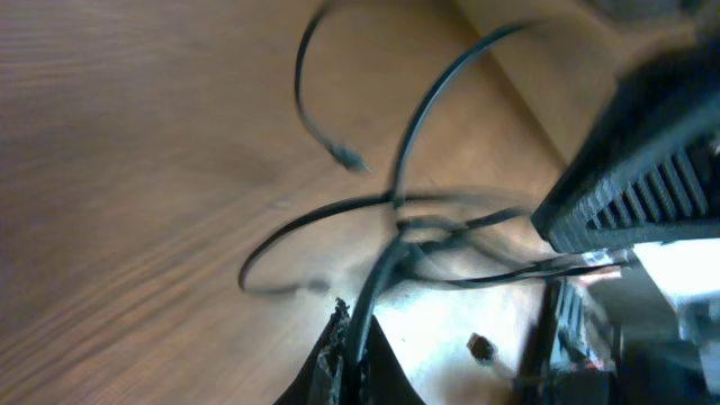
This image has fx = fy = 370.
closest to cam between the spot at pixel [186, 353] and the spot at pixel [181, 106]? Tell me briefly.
the spot at pixel [186, 353]

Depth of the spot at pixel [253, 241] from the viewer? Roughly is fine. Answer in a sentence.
It's roughly 28 centimeters from the lens.

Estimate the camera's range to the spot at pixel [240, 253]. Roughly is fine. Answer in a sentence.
I'd say 27 centimeters.

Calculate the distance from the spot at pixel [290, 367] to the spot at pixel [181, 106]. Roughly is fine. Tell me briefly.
Around 22 centimeters, point to point.

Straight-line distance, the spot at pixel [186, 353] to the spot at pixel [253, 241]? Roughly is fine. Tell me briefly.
Close to 9 centimeters.

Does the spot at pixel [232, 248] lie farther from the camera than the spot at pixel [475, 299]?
no

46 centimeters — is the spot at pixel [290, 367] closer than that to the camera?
yes

